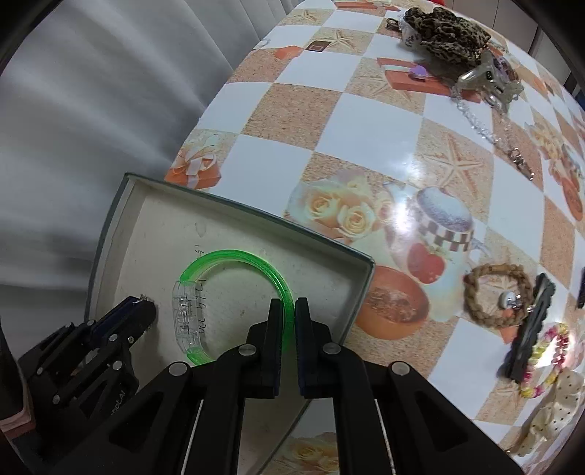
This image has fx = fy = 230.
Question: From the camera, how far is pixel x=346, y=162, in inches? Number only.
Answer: 5.5

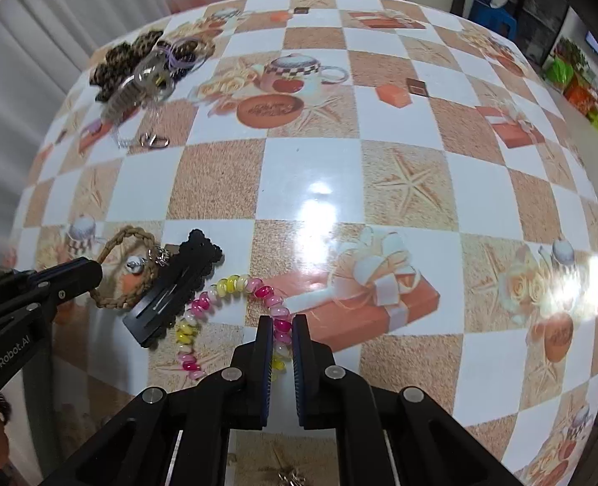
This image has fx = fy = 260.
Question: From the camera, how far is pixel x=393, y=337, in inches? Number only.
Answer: 5.1

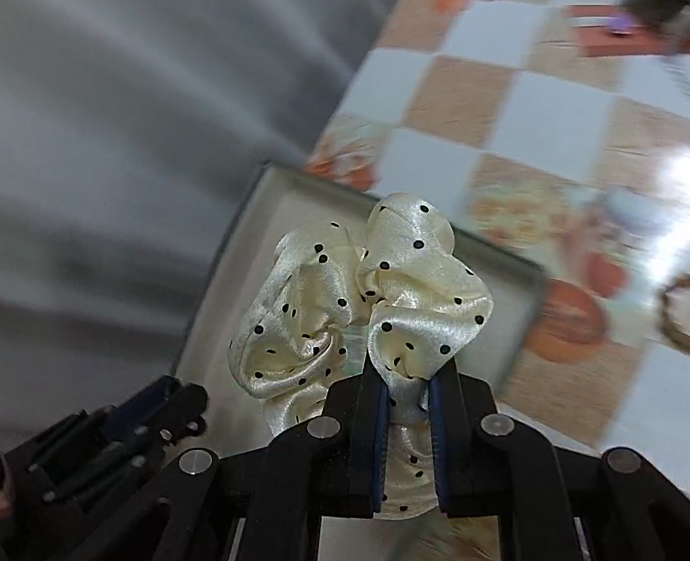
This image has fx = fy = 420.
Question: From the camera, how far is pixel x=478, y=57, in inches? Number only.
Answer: 9.7

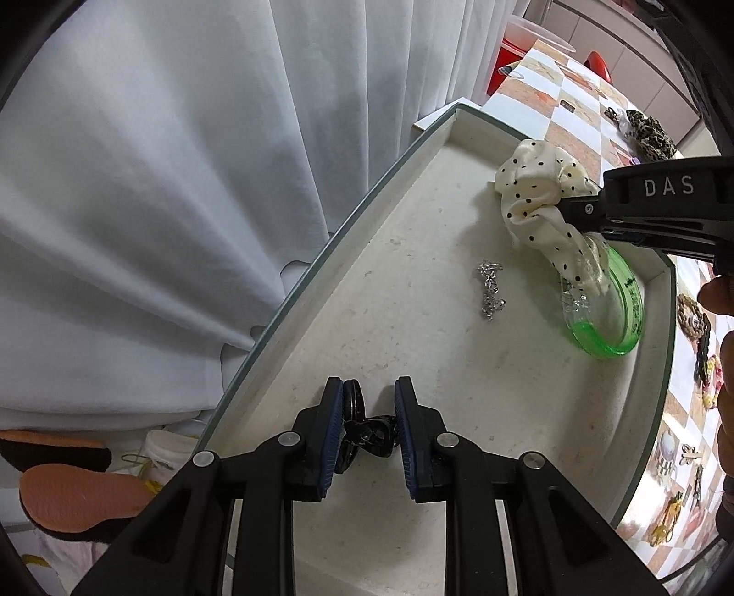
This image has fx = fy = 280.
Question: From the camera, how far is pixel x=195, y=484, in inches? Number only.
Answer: 2.1

